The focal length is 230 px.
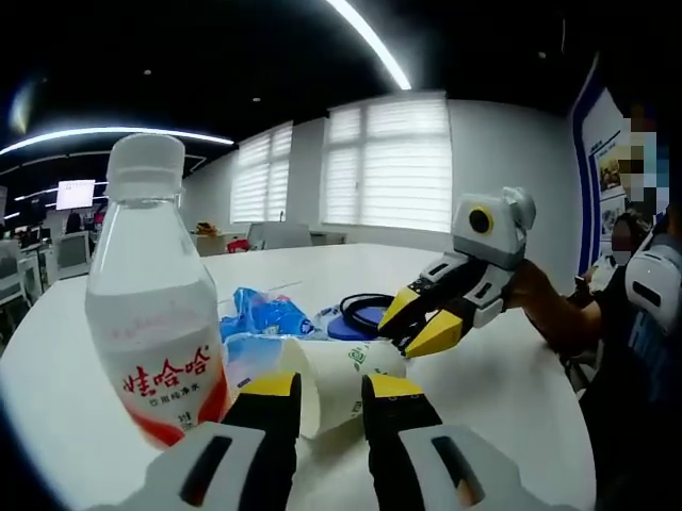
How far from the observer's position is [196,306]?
0.06 meters

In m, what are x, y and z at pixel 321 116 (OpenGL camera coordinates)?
(-0.261, 2.176, -2.658)

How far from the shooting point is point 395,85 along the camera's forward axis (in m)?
2.05

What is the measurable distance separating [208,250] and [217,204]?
221.5 centimetres

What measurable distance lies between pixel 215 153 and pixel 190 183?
1753mm

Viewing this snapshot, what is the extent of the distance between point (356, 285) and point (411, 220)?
6.456 feet

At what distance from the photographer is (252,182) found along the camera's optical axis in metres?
3.57

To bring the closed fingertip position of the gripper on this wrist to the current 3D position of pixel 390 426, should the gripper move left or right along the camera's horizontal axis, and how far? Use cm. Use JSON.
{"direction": "right", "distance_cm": 2.1}

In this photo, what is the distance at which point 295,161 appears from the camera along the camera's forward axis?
9.815ft

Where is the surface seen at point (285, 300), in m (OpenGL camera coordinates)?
(-0.066, -0.037, -0.268)

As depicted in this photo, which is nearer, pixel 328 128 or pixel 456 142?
pixel 456 142

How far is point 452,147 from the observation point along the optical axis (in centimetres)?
190.7

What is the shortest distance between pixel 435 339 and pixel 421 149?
2.52 metres

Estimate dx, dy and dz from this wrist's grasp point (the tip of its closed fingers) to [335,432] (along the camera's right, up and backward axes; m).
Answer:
(-0.001, -0.068, -0.010)

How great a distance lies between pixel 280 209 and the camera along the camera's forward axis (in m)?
3.27

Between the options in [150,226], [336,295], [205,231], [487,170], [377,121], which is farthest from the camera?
[205,231]

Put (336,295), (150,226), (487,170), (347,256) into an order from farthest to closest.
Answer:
1. (487,170)
2. (347,256)
3. (336,295)
4. (150,226)

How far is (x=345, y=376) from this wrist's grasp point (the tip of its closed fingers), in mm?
14

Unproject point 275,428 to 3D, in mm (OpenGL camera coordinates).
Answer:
(-23, -56, -63)

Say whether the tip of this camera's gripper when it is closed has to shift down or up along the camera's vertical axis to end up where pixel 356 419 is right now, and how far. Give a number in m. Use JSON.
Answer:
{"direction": "down", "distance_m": 0.066}

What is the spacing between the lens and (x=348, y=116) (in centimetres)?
248.2

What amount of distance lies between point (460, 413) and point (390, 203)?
96.32 inches

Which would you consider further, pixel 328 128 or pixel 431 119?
pixel 328 128

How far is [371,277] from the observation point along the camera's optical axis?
25.37 inches

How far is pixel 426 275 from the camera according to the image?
0.21 meters

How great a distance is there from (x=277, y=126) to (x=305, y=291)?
12.258ft

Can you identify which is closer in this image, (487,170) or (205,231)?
(487,170)
